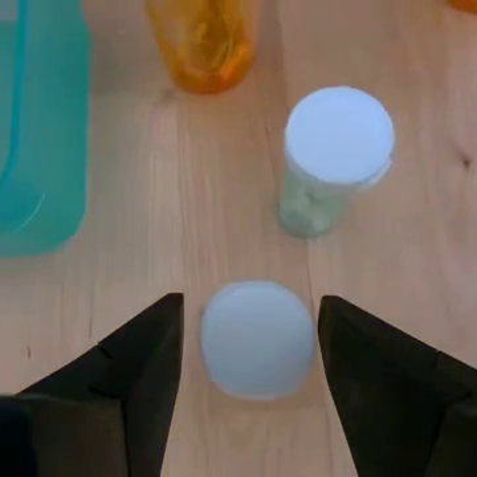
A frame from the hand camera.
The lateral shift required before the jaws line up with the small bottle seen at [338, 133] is 0.020 m to the right.
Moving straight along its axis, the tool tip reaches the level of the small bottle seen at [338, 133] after 0.012 m.
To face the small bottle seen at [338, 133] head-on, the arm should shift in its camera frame up.
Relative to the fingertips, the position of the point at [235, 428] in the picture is lower.
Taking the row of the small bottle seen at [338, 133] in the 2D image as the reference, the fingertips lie below it.
